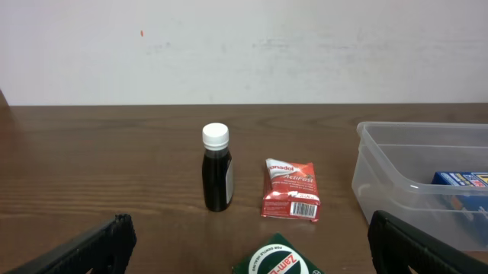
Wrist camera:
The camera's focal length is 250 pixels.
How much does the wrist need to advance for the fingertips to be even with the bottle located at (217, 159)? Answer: 17.3 cm.
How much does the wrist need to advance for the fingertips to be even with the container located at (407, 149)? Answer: 20.0 cm.
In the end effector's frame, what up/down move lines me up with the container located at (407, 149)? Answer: Down 7.7 cm.
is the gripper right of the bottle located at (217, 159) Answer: Yes.
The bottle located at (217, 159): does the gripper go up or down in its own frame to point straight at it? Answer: Down.
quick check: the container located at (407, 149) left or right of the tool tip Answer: Right.
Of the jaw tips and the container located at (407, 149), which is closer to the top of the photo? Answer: The container located at (407, 149).
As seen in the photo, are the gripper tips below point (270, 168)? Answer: Yes.
